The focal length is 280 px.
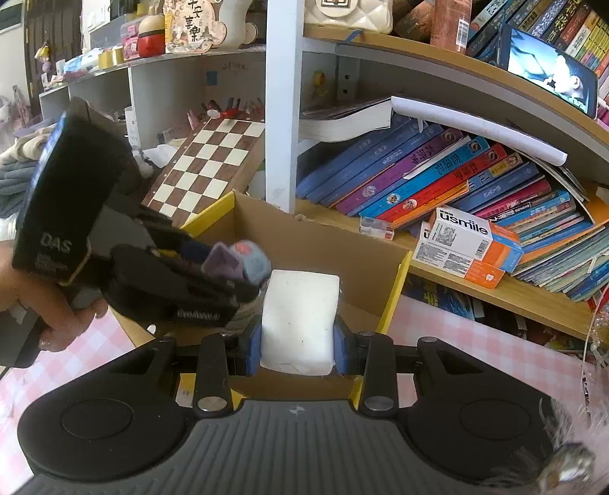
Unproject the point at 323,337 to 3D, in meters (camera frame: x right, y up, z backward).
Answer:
(0.013, -0.037, -0.122)

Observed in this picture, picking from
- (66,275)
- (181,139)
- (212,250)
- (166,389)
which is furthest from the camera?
(181,139)

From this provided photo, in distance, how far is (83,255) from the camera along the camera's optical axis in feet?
0.326

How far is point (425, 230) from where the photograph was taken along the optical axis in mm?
385

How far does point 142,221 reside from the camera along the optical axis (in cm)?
18.5

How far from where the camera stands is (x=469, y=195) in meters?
0.354

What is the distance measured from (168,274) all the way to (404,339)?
0.302 meters

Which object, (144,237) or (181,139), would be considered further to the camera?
(181,139)

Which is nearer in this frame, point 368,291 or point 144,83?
point 368,291

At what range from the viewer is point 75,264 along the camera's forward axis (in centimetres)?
9.8

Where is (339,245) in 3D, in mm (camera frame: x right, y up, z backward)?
(53, 9, -328)

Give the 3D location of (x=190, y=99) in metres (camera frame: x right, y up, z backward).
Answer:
(-0.280, 0.414, -0.650)

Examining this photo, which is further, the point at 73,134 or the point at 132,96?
the point at 132,96

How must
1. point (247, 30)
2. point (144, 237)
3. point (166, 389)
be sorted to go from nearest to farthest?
point (166, 389) < point (144, 237) < point (247, 30)

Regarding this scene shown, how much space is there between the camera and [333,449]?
0.044 meters

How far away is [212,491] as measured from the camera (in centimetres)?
3.3

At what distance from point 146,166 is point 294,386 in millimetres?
459

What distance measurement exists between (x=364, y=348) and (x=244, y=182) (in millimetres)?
386

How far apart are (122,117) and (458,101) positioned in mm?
882

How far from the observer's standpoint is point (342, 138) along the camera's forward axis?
0.352 meters

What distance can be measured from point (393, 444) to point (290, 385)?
26.9 centimetres

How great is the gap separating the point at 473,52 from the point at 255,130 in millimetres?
352

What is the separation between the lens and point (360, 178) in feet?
1.388
